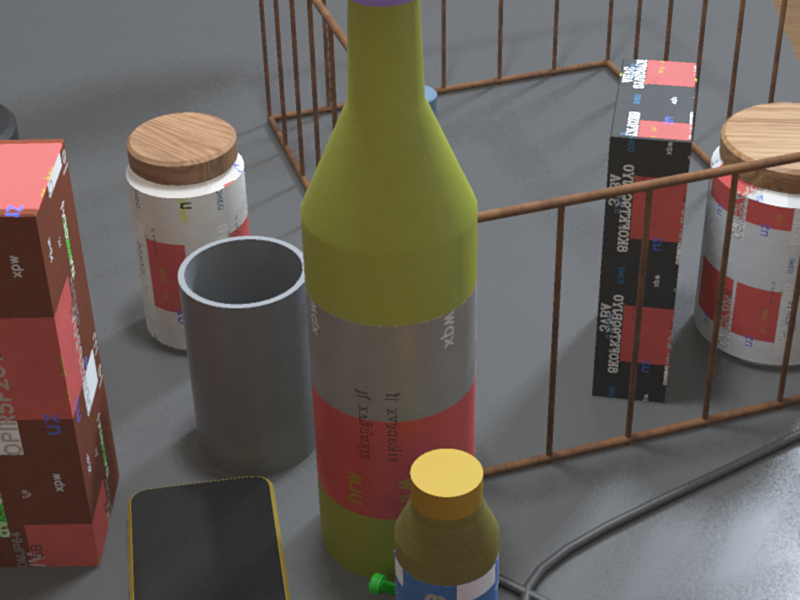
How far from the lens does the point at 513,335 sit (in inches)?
34.48

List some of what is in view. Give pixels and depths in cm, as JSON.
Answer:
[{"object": "bottle", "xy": [446, 532], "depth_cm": 61.4}, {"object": "box", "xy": [634, 157], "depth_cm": 73.8}]

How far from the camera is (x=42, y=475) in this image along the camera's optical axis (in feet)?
2.268

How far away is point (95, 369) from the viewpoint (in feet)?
2.374

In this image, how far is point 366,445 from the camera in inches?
26.28

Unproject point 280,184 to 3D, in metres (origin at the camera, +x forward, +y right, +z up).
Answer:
(1.026, -0.082, 0.079)

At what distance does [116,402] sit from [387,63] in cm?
32.6

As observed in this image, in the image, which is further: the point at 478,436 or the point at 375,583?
the point at 478,436

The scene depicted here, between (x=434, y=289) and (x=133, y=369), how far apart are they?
0.289m

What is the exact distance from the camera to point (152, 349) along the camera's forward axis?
0.871 metres

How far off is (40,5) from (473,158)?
45.8cm

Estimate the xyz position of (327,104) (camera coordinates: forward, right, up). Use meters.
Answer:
(1.107, -0.054, 0.145)

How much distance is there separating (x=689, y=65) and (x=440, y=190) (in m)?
0.244

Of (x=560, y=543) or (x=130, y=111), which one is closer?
(x=560, y=543)

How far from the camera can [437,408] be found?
660mm

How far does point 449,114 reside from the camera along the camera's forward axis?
3.629ft

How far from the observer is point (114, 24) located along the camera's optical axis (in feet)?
4.102

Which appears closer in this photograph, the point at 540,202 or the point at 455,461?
the point at 455,461
